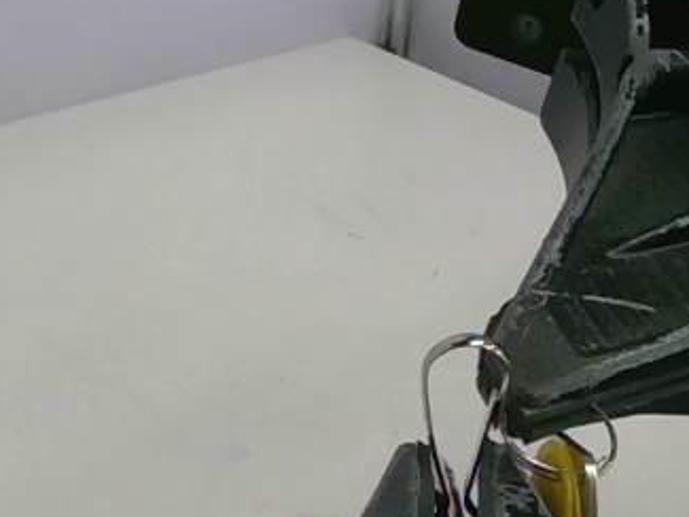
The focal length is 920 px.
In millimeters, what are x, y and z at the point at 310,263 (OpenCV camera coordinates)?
(-20, 4, 619)

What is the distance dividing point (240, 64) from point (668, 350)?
0.798 metres

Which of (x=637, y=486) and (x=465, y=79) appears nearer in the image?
(x=637, y=486)

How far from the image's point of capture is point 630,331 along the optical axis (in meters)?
0.142

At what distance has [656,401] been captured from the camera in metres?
0.152

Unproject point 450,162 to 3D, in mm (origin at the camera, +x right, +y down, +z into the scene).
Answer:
(89, -78, 762)

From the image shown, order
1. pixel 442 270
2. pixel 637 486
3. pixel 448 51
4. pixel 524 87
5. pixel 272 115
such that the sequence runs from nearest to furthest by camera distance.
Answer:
pixel 637 486 → pixel 442 270 → pixel 272 115 → pixel 524 87 → pixel 448 51

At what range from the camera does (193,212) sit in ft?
2.188

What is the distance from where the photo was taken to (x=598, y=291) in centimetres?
14.9

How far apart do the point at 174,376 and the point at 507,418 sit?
0.396 metres

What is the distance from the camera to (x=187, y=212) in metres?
0.667

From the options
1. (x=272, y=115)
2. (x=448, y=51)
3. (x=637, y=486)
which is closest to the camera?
(x=637, y=486)

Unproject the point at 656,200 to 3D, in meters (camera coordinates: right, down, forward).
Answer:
(0.057, -0.011, 0.164)

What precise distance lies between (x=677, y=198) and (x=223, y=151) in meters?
0.610

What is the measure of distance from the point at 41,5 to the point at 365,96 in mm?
274

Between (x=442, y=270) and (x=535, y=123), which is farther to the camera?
(x=535, y=123)

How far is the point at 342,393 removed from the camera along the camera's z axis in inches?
20.08

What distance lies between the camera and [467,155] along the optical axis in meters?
0.775

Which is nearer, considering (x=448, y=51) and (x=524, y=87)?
(x=524, y=87)

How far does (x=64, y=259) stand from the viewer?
609mm

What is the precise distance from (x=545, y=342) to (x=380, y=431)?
354 mm

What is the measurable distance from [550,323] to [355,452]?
34.0 cm

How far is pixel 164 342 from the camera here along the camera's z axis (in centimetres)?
54.2
